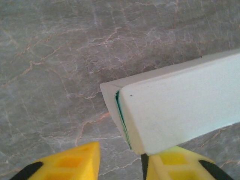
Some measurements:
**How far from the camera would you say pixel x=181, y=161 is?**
6.6 cm

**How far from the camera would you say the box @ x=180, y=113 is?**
7.5 cm

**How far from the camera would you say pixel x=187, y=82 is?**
7.7 cm

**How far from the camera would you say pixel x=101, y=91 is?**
18.7 cm

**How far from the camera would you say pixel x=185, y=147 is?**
23.0 cm

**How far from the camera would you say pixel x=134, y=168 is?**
21.6 cm

